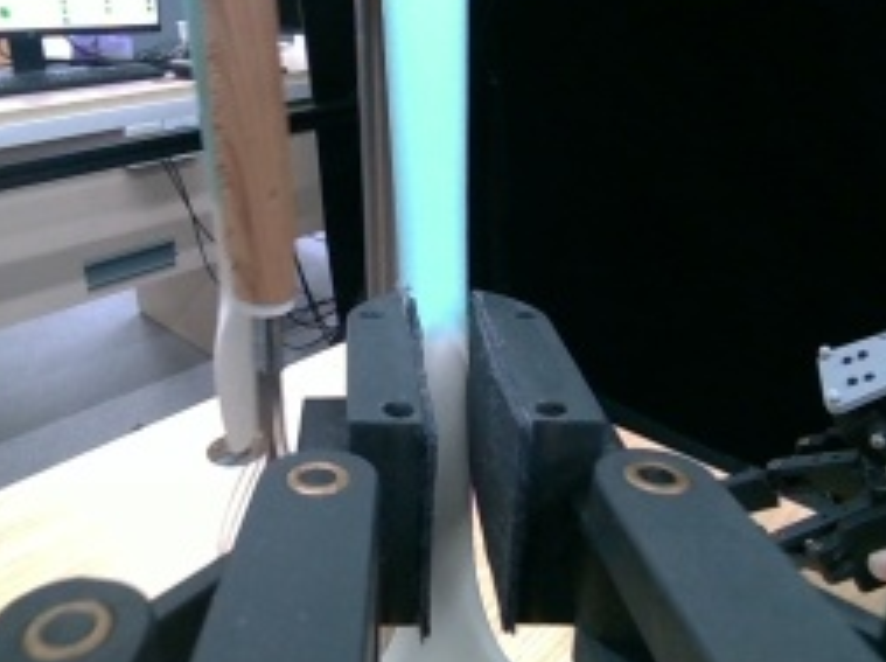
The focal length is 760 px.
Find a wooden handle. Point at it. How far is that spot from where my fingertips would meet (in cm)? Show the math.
Where the fingertips would meet: at (430, 358), depth ≈ 11.2 cm
Wooden handle: at (243, 78), depth ≈ 17.9 cm
Ahead = object depth − fingertip depth = 17.9 − 11.2 = 6.7 cm
Right of the fingertips ≈ -3.8 cm
Down from the fingertips ≈ -6.2 cm
Distance = √(ahead² + right² + down²) = √(6.7² + (-3.8)² + (-6.2)²) = 9.9 cm
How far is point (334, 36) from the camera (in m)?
1.515
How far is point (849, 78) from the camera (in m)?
0.996
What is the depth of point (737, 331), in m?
1.206
